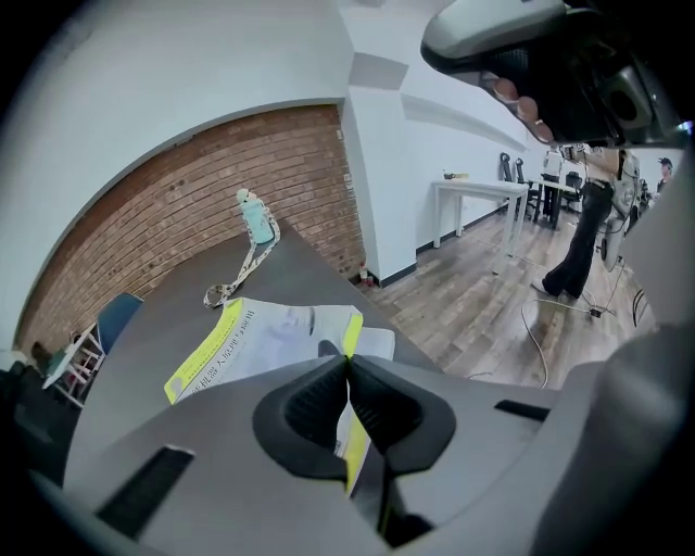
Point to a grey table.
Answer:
(163, 315)

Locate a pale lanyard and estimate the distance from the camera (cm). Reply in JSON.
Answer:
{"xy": [244, 270], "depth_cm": 47.0}

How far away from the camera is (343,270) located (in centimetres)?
160.4

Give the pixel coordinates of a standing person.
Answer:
(582, 234)

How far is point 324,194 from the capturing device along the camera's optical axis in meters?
1.23

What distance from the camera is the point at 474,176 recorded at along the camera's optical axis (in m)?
1.91

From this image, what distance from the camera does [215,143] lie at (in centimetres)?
73.3

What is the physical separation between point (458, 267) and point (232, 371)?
1.99 metres

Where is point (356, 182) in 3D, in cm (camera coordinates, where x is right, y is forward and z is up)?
(7.6, 123.7, 73.0)

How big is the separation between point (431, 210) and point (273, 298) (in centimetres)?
202.8

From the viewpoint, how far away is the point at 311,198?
1.19 meters

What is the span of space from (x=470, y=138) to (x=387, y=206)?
6.562 ft

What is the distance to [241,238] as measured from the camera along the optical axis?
2.970 ft

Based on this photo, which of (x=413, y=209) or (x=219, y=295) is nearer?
(x=219, y=295)

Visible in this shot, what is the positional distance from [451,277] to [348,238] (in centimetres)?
110.3

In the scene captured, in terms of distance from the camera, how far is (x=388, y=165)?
3.707 feet

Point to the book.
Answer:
(273,342)

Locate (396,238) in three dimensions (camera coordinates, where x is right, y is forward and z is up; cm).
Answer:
(45.3, 145.6, 31.8)

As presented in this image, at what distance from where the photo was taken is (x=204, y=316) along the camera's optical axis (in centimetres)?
30.9

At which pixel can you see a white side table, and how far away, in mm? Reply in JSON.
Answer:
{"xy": [489, 187], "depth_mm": 1113}

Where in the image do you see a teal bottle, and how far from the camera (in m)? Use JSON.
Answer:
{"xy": [256, 217], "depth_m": 0.630}
